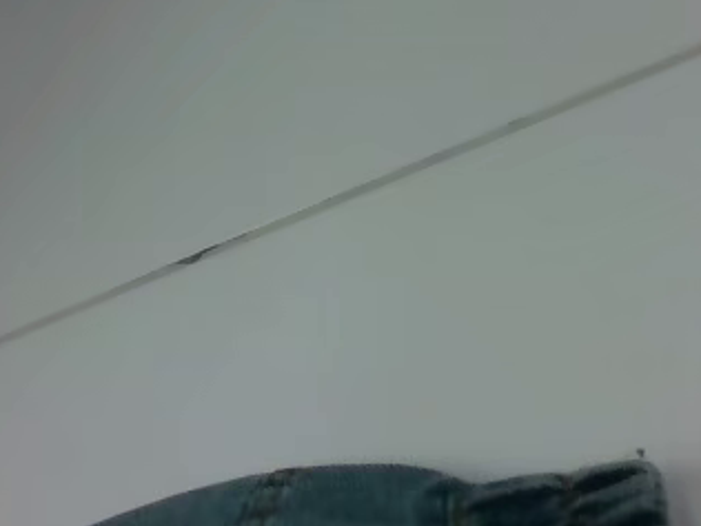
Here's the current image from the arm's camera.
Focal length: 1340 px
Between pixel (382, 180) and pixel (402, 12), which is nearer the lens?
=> Pixel (382, 180)
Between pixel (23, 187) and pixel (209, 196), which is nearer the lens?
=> Pixel (209, 196)
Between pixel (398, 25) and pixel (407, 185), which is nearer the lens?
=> Pixel (407, 185)
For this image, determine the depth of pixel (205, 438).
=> 37.6 cm
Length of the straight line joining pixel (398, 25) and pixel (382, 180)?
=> 8.2 cm
